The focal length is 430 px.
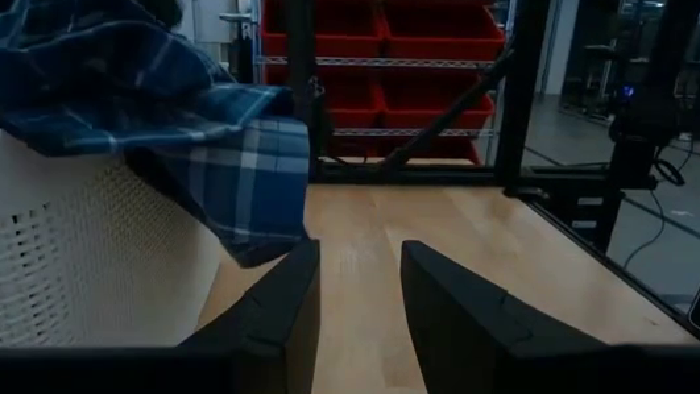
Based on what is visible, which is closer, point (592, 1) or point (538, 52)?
point (538, 52)

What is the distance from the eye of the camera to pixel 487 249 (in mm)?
544

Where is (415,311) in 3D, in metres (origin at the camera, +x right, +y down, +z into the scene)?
(0.014, 0.025, 0.096)

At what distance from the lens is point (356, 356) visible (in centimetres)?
35.2

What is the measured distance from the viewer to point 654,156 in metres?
0.775

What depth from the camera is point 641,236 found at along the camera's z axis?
2.379m

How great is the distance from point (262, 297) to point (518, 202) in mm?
697

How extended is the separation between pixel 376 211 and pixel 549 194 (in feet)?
1.124

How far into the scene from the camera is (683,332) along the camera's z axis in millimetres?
405

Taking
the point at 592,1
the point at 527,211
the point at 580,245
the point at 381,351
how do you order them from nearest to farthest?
the point at 381,351 → the point at 580,245 → the point at 527,211 → the point at 592,1

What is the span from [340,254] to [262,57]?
1651mm

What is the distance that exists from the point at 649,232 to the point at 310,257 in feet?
9.452

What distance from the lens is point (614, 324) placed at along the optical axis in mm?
410

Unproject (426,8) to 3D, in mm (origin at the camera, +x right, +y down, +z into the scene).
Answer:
(357, -889, 2007)

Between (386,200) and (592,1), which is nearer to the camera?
(386,200)

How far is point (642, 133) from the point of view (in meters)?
0.761

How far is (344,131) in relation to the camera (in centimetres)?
210.4

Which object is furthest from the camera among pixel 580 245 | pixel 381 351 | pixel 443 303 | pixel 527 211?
pixel 527 211

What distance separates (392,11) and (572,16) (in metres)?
3.634

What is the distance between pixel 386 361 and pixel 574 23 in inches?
211.34

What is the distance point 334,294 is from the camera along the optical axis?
0.434 metres

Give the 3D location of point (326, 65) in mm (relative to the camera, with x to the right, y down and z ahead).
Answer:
(-113, -608, 1952)

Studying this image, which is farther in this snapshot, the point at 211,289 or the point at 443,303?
the point at 211,289
